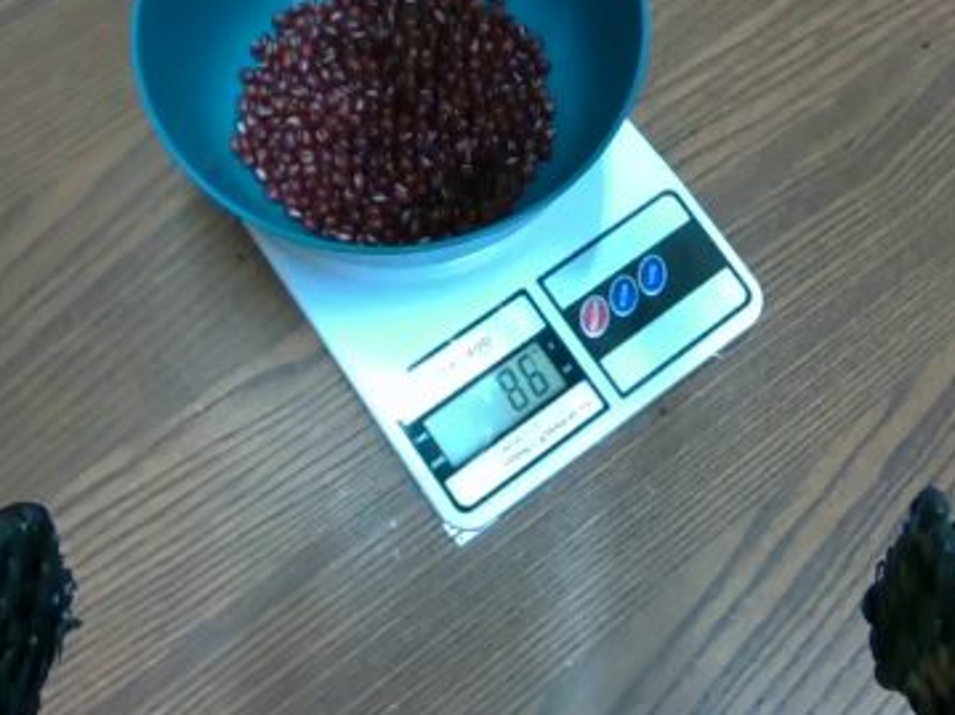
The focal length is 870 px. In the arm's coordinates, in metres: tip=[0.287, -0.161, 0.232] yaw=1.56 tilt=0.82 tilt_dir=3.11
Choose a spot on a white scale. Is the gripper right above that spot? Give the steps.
White scale: at (512, 344)
Where the gripper would land: (469, 572)
Error right in the image ≈ 0.015 m
Error up in the image ≈ 0.081 m
Image right, in the arm's axes = (cos(yaw), sin(yaw)) = (cos(1.56), sin(1.56)) = (0.011, 1.000)
Image up, in the arm's axes = (-sin(yaw), cos(yaw)) = (-1.000, 0.011)
Move = error right × image right + error up × image up = 0.015 × (0.011, 1.000) + 0.081 × (-1.000, 0.011) = (-0.081, 0.016) m
Goal = tip + move = (0.287, -0.161) + (-0.081, 0.016) = (0.206, -0.145) m
Distance to move = √((-0.081)² + 0.016²) = 0.083 m
Lined up (within 0.02 m)? 0.083 ≥ 0.02, so no
